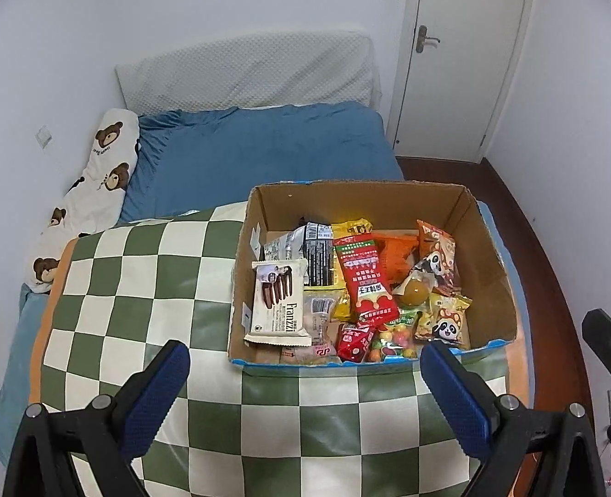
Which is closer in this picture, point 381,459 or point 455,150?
point 381,459

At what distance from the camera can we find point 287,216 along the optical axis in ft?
1.400

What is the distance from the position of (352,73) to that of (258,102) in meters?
0.548

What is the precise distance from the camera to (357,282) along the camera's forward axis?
0.355 metres

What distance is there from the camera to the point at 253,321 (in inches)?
12.26

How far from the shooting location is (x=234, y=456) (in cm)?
27.8

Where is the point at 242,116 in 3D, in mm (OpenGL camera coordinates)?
(-324, 690, -1333)

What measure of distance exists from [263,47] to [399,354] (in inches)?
58.95

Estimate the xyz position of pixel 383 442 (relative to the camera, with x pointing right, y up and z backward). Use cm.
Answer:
(9.8, -23.9, -28.0)

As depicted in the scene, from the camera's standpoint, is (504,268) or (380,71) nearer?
(504,268)

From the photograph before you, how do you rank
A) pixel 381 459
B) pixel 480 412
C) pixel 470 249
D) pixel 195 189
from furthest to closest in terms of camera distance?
1. pixel 195 189
2. pixel 470 249
3. pixel 381 459
4. pixel 480 412

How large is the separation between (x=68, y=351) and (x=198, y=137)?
116.2 centimetres

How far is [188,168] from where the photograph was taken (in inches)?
43.38

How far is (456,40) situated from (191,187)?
1.632 m

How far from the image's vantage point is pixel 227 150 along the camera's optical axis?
1161mm

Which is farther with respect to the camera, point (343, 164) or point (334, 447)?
point (343, 164)

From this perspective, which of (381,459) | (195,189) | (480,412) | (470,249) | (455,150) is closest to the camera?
(480,412)

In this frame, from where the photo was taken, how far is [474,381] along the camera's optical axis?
2.87 inches

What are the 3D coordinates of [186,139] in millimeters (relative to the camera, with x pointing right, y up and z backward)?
(-581, 543, -1227)

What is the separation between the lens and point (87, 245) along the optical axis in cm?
42.9

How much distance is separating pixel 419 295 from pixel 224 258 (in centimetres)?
28.4

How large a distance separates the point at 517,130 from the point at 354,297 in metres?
1.896

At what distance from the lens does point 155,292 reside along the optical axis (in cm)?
38.5
